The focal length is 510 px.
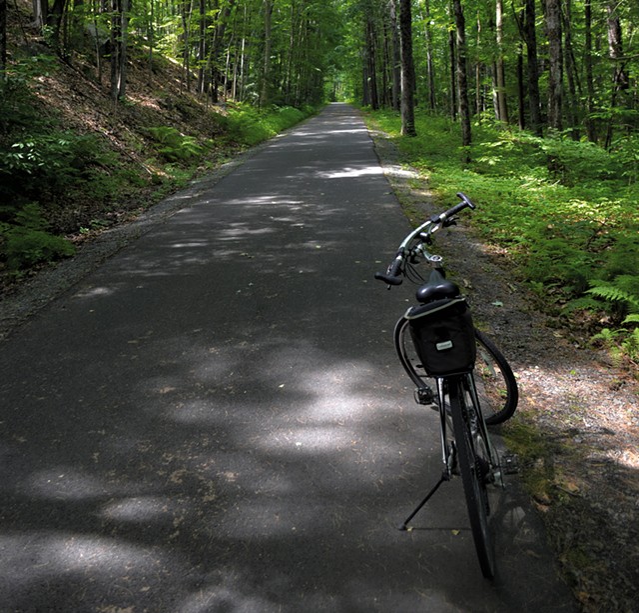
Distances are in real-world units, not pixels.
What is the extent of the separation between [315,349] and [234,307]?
1.41 meters

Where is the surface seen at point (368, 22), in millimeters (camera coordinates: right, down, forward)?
(3941, -22614, 40875)

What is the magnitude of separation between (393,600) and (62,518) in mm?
1884

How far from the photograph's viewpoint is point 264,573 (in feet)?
8.14

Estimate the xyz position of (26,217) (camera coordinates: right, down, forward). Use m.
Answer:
(-4.69, -1.42, 8.21)

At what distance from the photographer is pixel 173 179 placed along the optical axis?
43.6 ft

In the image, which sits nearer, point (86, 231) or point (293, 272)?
point (293, 272)

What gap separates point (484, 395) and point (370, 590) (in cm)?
192

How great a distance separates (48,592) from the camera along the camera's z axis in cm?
243

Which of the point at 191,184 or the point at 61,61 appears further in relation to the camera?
the point at 61,61

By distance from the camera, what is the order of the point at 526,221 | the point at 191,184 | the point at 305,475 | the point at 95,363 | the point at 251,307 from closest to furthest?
the point at 305,475
the point at 95,363
the point at 251,307
the point at 526,221
the point at 191,184

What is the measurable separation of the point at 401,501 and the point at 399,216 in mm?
6886

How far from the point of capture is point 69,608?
92.4 inches

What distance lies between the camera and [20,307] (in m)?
5.90

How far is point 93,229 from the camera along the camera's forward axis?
908cm

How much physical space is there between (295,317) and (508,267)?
312 centimetres

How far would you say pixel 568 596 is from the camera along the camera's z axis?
230 centimetres

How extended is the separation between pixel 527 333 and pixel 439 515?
2.63 m

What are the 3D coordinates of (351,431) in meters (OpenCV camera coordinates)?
(0.22, 0.85, 3.50)

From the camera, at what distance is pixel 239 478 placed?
3.13 metres

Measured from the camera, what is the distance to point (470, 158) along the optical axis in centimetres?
1429

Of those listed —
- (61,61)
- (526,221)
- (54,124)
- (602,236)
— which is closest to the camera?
(602,236)

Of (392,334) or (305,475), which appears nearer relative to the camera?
(305,475)
